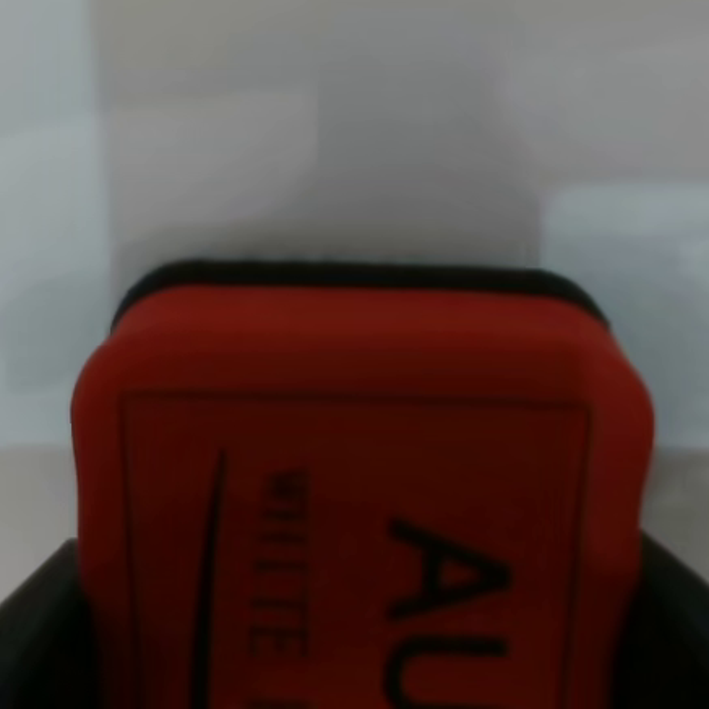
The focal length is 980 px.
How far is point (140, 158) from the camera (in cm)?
9.9
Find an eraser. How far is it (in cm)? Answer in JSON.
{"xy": [359, 484], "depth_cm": 9.2}
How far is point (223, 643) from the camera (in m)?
0.098
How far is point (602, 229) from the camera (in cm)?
9.9
